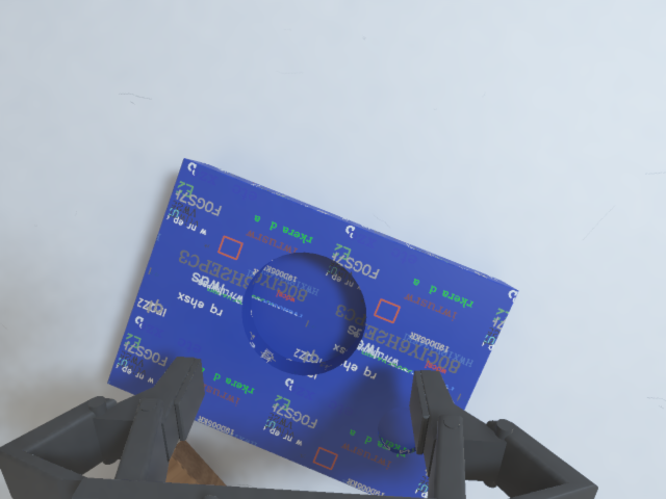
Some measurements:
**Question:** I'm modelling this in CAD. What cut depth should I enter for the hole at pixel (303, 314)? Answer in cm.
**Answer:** 1.4 cm

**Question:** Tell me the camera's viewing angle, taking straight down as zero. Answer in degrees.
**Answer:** 7°

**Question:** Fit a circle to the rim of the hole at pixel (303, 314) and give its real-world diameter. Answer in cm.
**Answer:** 4.9 cm

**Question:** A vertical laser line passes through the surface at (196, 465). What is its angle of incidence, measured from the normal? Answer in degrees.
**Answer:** 90°

